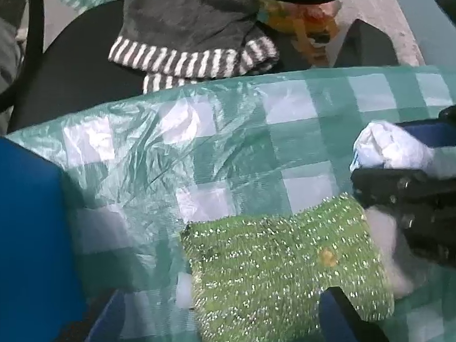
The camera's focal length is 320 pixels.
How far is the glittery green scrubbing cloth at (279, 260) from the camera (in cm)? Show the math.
Physical size ~ 6.9 cm
Edges: (266, 216), (302, 336)
Size in pixels = sqrt((302 - 266)**2 + (336 - 216)**2) = 125 px
Distance = focal length * physical size / size in pixels = 320 * 6.9 / 125 = 17.7 cm
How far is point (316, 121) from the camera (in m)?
0.20
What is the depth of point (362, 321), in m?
0.09
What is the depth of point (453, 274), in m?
0.20
